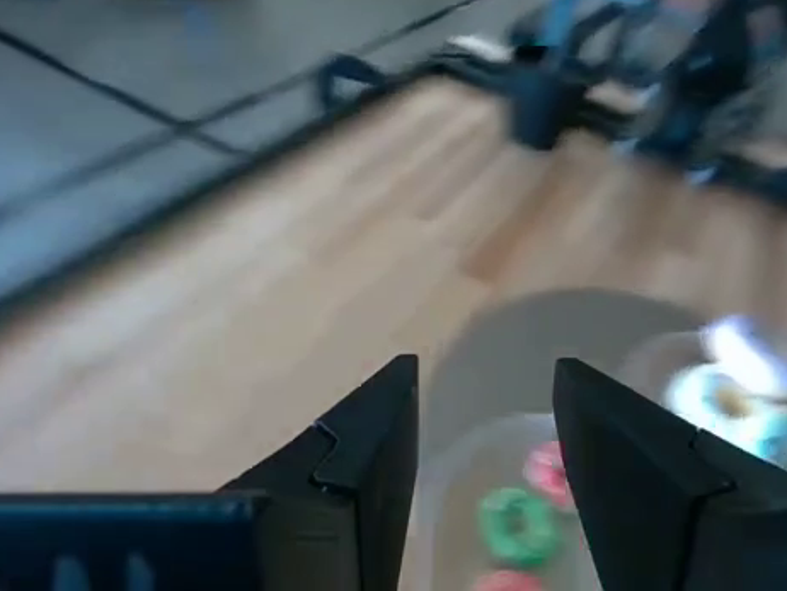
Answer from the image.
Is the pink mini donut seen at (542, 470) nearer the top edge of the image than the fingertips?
No.

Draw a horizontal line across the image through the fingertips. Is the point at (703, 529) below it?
Yes.

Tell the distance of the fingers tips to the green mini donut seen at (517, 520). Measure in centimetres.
About 26.3 cm.

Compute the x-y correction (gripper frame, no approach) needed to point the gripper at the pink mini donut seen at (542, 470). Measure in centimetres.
Right 5.3 cm; down 18.3 cm.

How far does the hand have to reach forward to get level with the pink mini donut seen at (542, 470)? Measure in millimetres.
About 208 mm.

